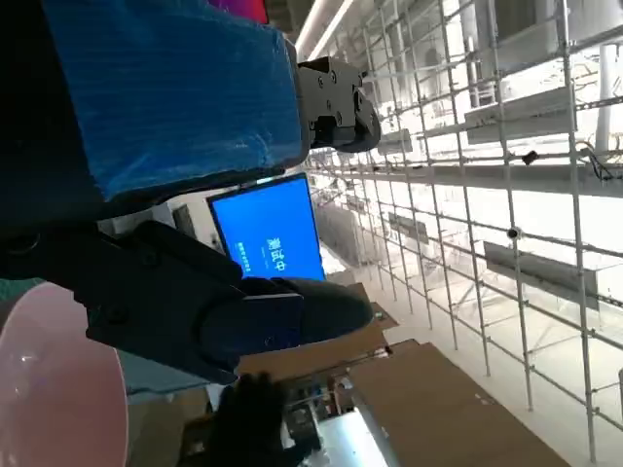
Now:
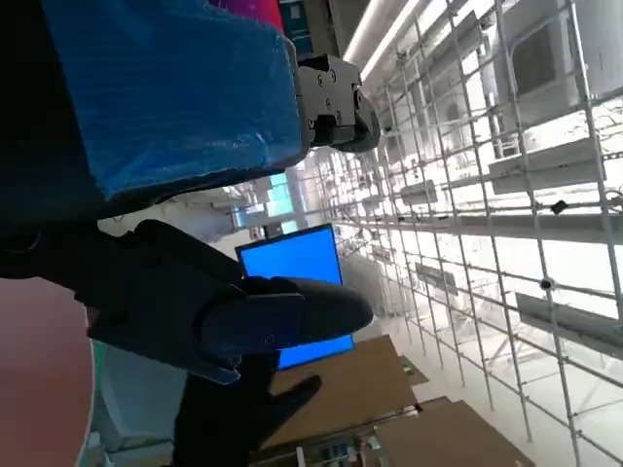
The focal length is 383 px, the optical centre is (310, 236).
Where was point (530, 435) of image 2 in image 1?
[488, 371]
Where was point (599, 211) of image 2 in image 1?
[567, 162]
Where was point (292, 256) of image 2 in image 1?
[266, 207]
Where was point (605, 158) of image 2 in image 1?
[578, 108]
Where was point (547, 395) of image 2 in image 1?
[507, 335]
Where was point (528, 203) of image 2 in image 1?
[500, 154]
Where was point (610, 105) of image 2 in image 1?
[587, 53]
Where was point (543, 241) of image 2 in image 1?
[513, 192]
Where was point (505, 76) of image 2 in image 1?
[486, 19]
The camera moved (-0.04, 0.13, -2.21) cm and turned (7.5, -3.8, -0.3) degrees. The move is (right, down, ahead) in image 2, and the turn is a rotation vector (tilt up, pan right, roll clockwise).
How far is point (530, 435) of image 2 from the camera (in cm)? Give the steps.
Same point in image 1: (488, 371)
Lens distortion: small
With the camera's turn undone = (488, 371) rotated by (-7.5, 3.8, 0.3) degrees = (531, 438)
Shift in y = 438 - 435 = 3 px, too small to triangulate
Estimated depth ≈ 337.8 cm
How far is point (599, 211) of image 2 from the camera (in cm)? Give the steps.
Same point in image 1: (567, 162)
Lens distortion: small
With the camera's turn undone = (567, 162) rotated by (-7.5, 3.8, 0.3) degrees = (601, 212)
Shift in x = 601 - 599 = 2 px, too small to triangulate
Estimated depth ≈ 256.3 cm
